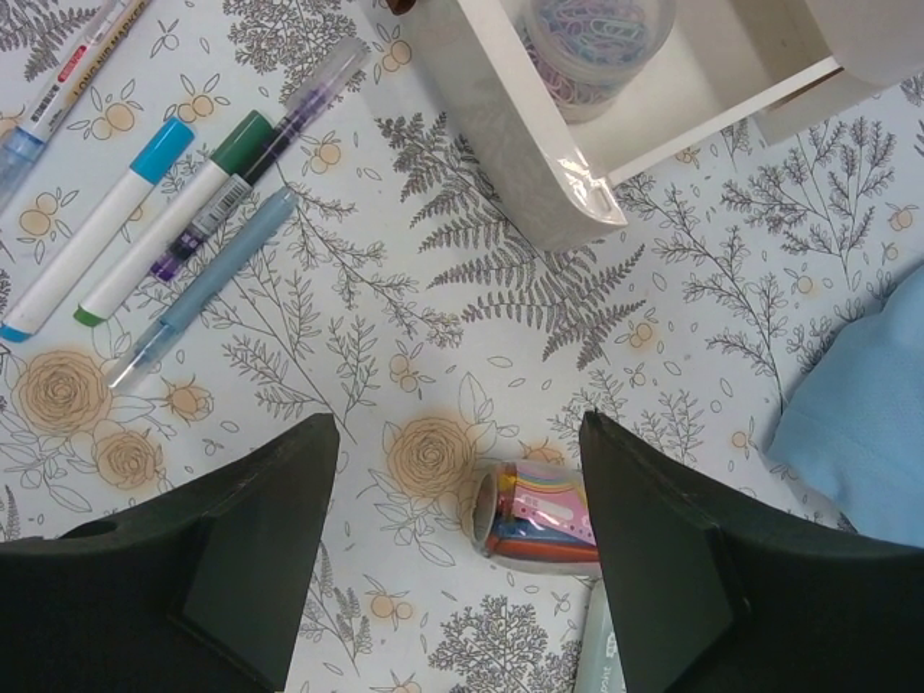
Current distance from fingertips to the pen located at (168, 328)? approx. 16.9 cm
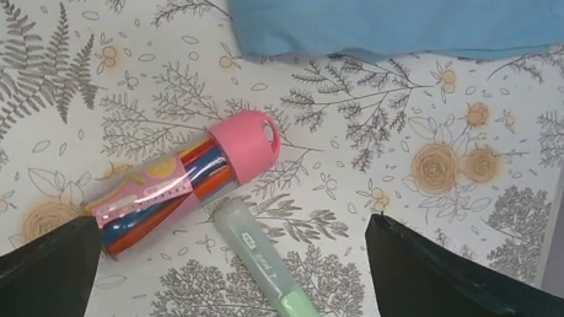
Current distance from fingertips to the green marker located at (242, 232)? approx. 17.9 cm
